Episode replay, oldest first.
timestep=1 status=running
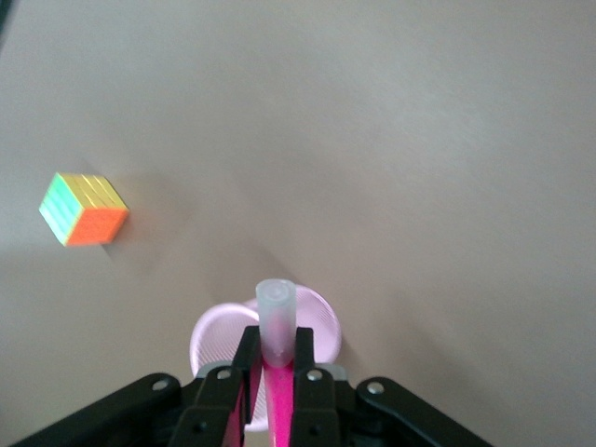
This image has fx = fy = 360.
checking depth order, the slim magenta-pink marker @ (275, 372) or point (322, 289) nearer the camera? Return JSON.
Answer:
{"estimate": "slim magenta-pink marker @ (275, 372)"}
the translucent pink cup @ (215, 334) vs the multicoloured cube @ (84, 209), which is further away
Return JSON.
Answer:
{"estimate": "multicoloured cube"}
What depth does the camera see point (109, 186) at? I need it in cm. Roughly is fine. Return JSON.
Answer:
{"estimate_cm": 45}
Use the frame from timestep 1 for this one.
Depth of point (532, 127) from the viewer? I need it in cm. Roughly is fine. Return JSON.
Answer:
{"estimate_cm": 25}
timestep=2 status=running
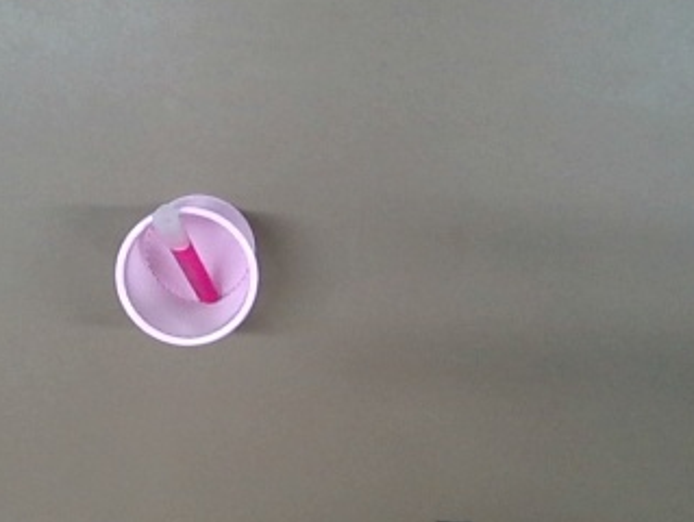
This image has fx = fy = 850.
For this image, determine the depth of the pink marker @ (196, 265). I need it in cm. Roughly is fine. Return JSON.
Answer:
{"estimate_cm": 57}
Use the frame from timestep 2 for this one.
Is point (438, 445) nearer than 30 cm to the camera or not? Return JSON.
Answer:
{"estimate": false}
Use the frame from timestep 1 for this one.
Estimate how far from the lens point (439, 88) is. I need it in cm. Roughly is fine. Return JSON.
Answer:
{"estimate_cm": 28}
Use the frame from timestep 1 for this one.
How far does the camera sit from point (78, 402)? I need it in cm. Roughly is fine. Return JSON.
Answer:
{"estimate_cm": 51}
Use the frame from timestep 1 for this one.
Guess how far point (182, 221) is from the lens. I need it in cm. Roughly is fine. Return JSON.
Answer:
{"estimate_cm": 40}
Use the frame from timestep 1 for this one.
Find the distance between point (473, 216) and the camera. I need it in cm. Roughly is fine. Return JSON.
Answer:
{"estimate_cm": 27}
